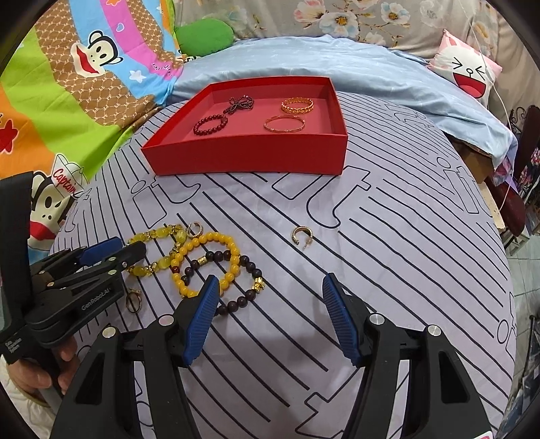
Looking through the camera, point <205, 395> is about 10.9 cm away.
The image puts point <209, 92> at a depth of 34.5 cm.
Seen from the camera, point <210, 251> lies at a depth of 17.5 cm.
By my estimate, point <337, 56> is 52.0 cm from the camera.
The distance from the camera to point <313, 404> is 10.1 cm.
Point <358, 99> sits 34.0 cm from the camera.
From the viewpoint of this photo, point <450, 228> is 16.0 cm away.
